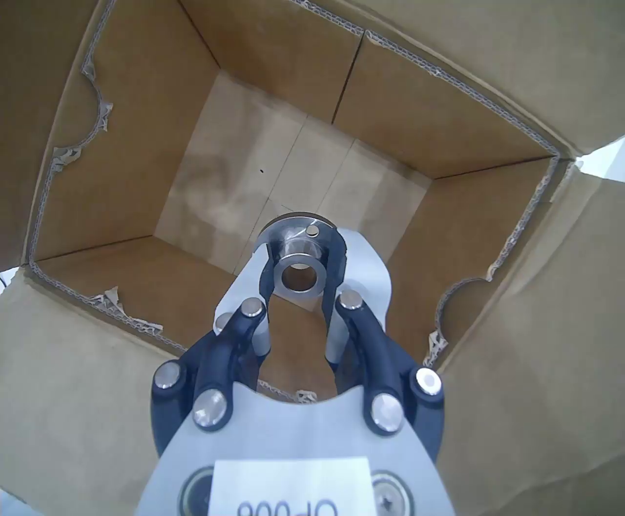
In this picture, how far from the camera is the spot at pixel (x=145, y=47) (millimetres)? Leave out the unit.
157
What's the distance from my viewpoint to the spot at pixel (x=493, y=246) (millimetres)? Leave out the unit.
165
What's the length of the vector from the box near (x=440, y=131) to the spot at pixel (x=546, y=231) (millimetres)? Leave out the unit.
101
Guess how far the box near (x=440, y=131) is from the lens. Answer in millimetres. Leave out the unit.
175
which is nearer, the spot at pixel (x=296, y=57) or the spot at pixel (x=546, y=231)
spot at pixel (x=546, y=231)
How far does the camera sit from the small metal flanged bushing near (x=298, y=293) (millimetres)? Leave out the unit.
129
